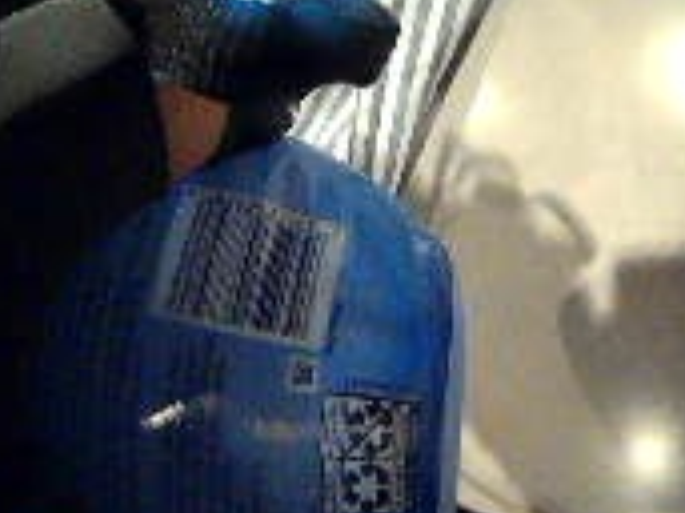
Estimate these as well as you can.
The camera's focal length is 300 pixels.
1. Distance from camera to point (602, 54): does it exceed 30 millimetres?
yes
2. which of point (642, 114) and point (554, 146) does the camera see from farther away
Tell me briefly.
Between point (642, 114) and point (554, 146), the one lying at greater depth is point (554, 146).
3. Assess if point (666, 78) is at a larger distance from the camera than point (606, 110).
no
4. Is point (602, 142) less than 55 millimetres from the camera?
no
5. How far does point (574, 82) lie from the point of view of this shot? In millimetres, please. Tell me briefly.
The distance from the camera to point (574, 82) is 72 millimetres.
